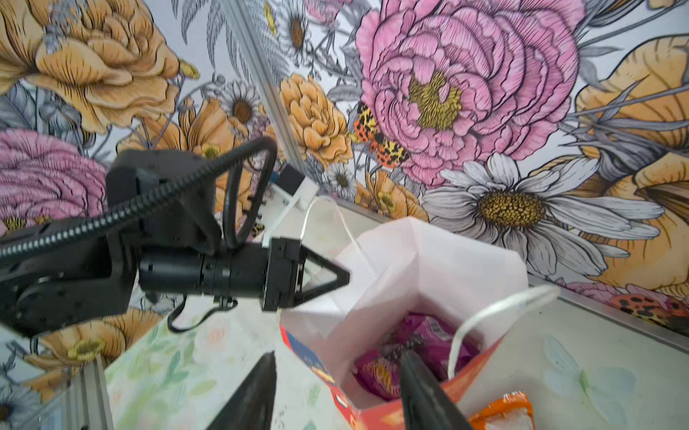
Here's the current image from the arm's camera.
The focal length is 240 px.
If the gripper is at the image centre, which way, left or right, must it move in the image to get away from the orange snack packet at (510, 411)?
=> left
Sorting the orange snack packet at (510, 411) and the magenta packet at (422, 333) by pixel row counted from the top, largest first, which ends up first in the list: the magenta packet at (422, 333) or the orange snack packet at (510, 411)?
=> the orange snack packet
